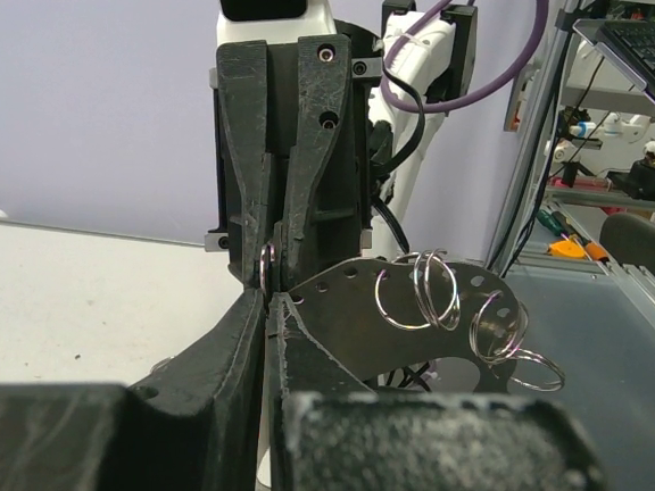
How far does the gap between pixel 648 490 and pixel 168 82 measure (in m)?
0.811

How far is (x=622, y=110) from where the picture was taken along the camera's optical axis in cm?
81.2

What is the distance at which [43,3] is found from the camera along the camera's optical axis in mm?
719

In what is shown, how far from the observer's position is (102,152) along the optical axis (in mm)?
830

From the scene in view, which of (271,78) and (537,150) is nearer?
(271,78)

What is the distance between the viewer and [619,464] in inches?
21.55

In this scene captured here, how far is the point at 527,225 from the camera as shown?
0.830 metres

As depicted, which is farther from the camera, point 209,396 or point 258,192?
point 258,192

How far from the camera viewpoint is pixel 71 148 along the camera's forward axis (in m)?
0.828

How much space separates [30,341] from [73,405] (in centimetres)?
67.1

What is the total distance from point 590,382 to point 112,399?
0.735 metres

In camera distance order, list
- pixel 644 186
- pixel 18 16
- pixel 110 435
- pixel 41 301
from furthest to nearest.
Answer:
1. pixel 644 186
2. pixel 18 16
3. pixel 41 301
4. pixel 110 435

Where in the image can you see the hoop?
[421,293]

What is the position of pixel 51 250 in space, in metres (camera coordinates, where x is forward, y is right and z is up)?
(0.773, -0.455, -0.008)

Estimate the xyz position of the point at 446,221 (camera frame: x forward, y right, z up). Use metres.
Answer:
(0.873, 0.204, 0.042)

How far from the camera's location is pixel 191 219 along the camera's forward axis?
0.884 meters

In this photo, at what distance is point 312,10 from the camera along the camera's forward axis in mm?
228

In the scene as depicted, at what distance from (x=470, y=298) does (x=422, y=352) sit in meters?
0.024
